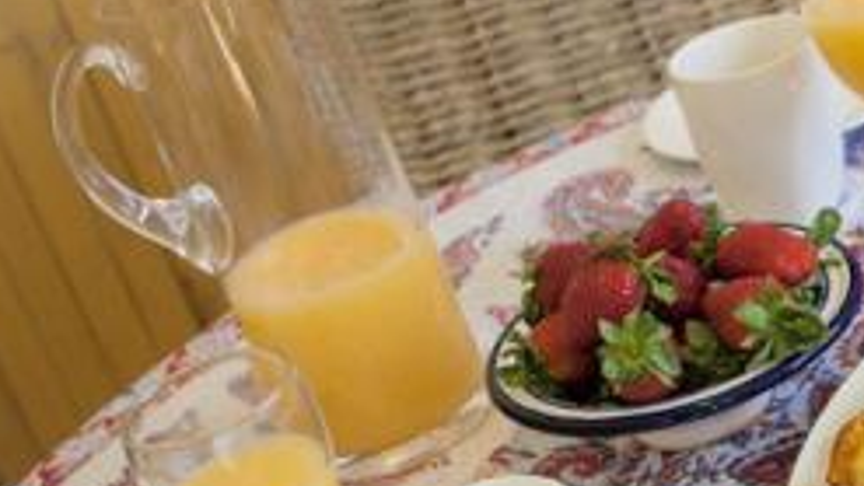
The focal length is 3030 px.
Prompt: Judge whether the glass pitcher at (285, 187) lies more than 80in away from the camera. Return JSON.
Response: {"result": false}

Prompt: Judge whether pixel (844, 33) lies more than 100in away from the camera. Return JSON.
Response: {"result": false}

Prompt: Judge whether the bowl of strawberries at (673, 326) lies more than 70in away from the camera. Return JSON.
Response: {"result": false}

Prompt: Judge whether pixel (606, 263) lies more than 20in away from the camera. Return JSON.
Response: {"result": true}

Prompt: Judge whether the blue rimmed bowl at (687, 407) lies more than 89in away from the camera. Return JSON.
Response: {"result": false}

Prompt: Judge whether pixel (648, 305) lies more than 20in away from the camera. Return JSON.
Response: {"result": true}

